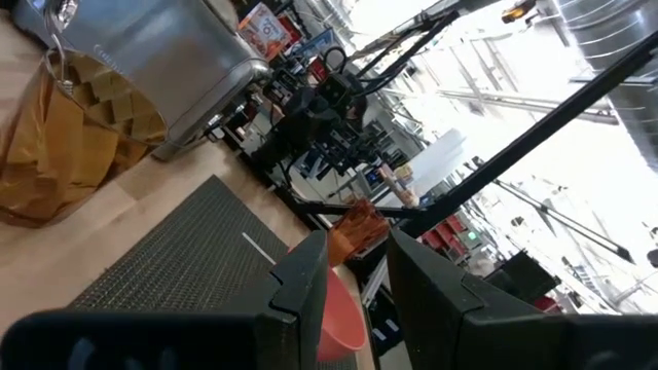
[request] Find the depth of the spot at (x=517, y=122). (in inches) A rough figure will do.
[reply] 174 in.
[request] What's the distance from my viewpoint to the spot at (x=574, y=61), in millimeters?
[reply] 3082 mm.
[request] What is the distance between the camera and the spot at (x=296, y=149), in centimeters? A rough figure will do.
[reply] 74 cm.
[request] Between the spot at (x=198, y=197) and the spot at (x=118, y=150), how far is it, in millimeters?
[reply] 260 mm.
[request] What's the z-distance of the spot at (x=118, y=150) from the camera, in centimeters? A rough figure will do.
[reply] 23 cm.
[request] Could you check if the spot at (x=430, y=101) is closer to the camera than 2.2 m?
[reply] No.
